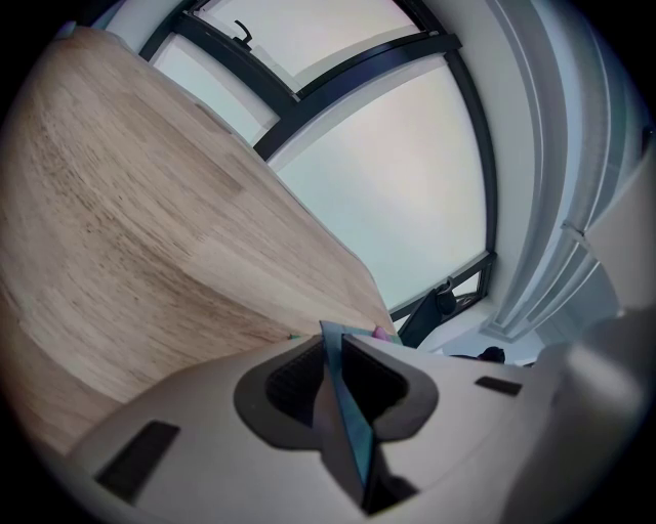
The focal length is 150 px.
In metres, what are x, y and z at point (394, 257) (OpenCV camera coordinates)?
(0.455, -0.034, 1.027)

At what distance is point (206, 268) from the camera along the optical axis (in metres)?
0.093

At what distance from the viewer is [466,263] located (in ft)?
3.763

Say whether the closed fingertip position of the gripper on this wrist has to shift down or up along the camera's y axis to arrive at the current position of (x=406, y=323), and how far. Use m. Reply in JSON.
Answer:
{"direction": "down", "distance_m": 0.262}

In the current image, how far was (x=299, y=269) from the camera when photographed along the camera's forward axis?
19.7cm

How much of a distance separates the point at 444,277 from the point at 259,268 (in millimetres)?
1575

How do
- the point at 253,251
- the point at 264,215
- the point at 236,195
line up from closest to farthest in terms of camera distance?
the point at 253,251 < the point at 236,195 < the point at 264,215

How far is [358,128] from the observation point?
55.3 cm

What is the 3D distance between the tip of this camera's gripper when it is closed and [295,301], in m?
0.064

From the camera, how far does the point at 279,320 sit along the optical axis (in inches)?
4.88

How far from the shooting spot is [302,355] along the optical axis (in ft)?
0.254

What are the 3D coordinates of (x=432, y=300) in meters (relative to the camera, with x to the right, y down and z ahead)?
(0.572, 0.212, 0.751)

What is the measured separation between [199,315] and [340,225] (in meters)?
0.826

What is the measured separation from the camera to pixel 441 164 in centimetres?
64.7

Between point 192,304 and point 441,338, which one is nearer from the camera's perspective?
point 192,304

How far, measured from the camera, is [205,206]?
0.383 feet

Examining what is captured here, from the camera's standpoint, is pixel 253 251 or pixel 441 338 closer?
pixel 253 251

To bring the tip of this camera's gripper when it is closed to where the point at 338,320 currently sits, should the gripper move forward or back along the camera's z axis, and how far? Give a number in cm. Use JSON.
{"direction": "forward", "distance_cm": 9.4}

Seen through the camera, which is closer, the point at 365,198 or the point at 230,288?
the point at 230,288

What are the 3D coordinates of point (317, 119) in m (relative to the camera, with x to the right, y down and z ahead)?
(-0.049, -0.610, 0.516)

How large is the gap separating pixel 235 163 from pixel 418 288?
1.496m

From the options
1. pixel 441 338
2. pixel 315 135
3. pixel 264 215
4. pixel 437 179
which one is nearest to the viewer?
pixel 264 215

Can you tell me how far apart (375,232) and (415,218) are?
0.874 ft

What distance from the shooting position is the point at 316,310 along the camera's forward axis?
0.177 metres

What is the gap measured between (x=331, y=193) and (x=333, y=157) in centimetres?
17.8

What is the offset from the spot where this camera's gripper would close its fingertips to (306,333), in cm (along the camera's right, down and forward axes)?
(-2.9, 1.6, 3.2)

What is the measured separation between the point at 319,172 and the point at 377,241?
52.7cm
